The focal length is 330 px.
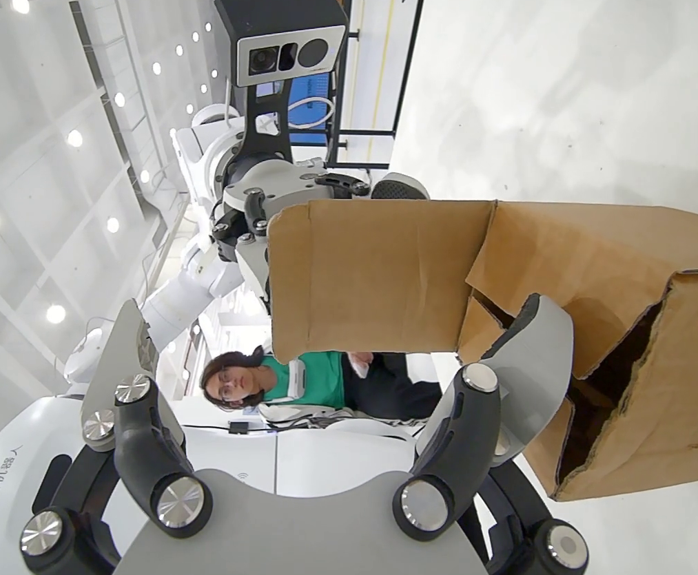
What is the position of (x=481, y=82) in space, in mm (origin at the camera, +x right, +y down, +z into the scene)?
(117, -183, 297)

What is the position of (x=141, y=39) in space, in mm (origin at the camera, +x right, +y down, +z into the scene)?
(-2807, -3339, 3968)

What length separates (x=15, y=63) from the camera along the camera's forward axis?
8.443 ft

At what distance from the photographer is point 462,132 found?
0.339 metres

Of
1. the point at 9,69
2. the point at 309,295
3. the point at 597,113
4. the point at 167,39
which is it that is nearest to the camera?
the point at 309,295

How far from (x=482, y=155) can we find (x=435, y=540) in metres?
0.314

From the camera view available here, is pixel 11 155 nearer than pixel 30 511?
No

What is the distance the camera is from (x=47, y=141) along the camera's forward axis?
2.973 metres

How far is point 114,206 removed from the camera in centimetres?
390.1

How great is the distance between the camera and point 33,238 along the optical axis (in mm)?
2942

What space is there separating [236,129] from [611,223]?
251 millimetres

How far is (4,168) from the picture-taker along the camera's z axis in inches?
102.31

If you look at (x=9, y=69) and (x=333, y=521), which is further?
(x=9, y=69)

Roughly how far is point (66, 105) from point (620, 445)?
4.822 m

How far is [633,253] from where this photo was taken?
3.28 inches

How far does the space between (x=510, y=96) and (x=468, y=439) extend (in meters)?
0.281

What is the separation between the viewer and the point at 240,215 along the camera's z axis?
0.664ft

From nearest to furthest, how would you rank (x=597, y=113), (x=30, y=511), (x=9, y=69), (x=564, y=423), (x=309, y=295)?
(x=564, y=423)
(x=309, y=295)
(x=597, y=113)
(x=30, y=511)
(x=9, y=69)

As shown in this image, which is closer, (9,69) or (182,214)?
(9,69)

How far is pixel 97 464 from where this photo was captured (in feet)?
0.225

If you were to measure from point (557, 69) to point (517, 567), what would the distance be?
259 mm

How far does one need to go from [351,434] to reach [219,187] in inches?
14.47

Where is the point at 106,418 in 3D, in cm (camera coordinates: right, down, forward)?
(-5.9, 3.2, 7.4)
